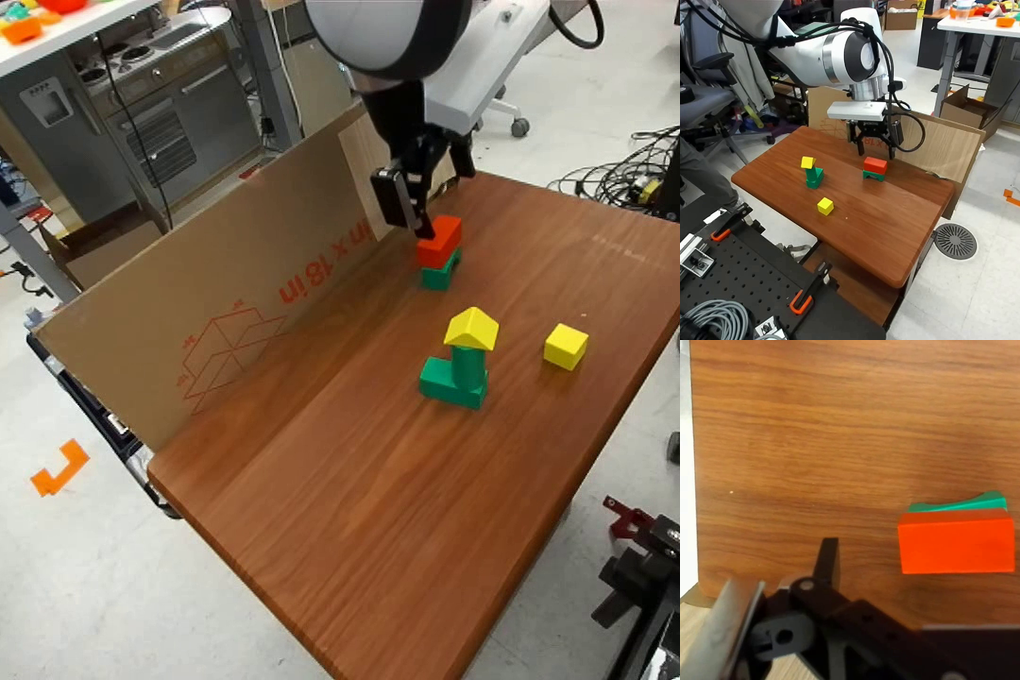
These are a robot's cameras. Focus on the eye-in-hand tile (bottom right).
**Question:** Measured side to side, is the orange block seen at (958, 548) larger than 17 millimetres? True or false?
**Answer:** true

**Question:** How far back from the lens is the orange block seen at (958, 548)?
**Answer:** 19.2 centimetres

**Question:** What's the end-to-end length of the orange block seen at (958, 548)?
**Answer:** 6.2 centimetres

